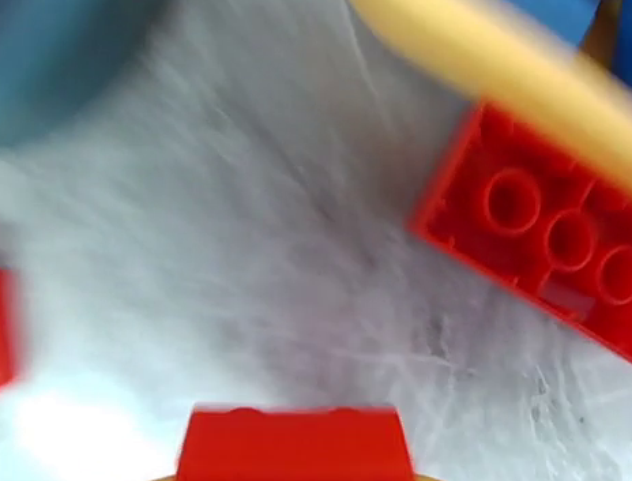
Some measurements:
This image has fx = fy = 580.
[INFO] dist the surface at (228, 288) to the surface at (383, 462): 76 mm
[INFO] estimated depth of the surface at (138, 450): 140 mm
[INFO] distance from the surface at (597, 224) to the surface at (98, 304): 121 mm
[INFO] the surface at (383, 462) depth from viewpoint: 70 mm
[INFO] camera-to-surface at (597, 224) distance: 116 mm
